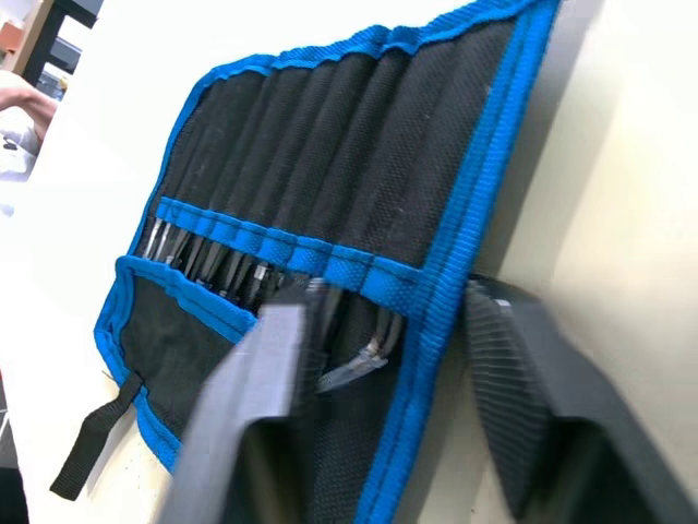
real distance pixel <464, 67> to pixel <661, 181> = 0.05 m
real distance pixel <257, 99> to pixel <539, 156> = 0.13 m
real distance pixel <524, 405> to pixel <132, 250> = 0.22 m
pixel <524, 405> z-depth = 0.06 m
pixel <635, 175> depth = 0.09 m
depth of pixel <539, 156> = 0.10 m
